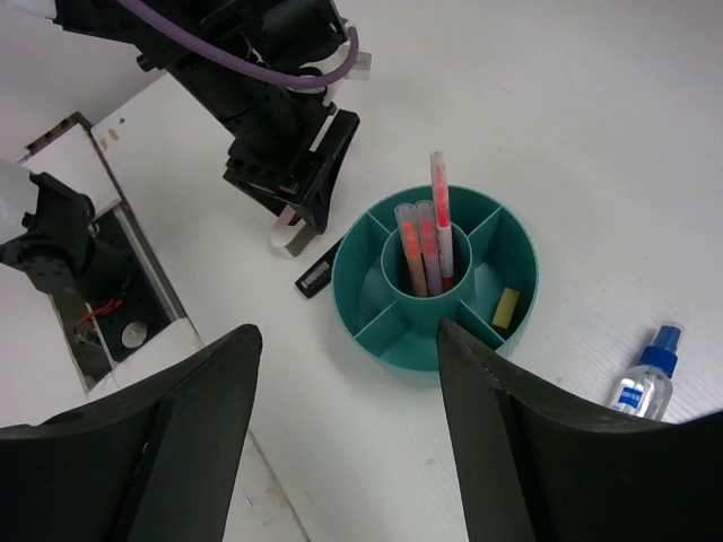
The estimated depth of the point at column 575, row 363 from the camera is 0.36 metres.
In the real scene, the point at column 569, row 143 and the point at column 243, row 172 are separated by 0.32 metres, point to point.
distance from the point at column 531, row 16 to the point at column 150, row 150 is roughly 0.51 metres
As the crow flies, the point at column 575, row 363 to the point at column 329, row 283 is 0.23 metres.
